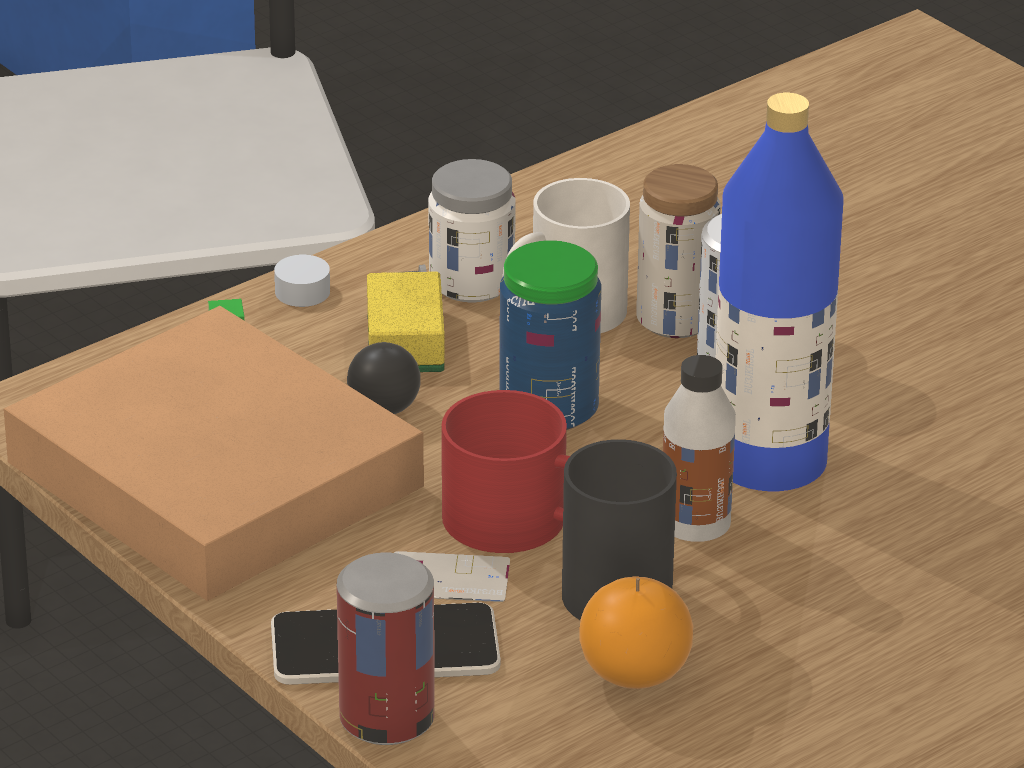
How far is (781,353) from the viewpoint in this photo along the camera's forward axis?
2.916 m

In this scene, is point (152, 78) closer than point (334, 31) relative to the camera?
Yes

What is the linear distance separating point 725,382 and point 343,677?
416 millimetres

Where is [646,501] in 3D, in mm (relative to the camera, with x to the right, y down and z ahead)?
(94, 82, 2785)

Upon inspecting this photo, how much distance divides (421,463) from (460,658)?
0.724 feet

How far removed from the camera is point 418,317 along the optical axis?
3112mm

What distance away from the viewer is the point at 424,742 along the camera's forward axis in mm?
2736

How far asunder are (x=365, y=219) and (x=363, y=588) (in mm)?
1548

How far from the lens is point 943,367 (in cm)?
312.7

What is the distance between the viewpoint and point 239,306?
123.78 inches

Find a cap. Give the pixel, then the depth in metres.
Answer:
(302, 280), 3.185 metres

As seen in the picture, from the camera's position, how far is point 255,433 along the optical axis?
2955 millimetres

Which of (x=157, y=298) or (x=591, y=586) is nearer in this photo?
(x=591, y=586)

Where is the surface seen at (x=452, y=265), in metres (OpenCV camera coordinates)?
(-0.048, -0.095, 3.178)

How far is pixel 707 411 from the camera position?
287.6 cm

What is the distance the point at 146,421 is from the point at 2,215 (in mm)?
1274

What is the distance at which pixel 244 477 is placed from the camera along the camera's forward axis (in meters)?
2.908

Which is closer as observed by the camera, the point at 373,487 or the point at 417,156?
the point at 373,487
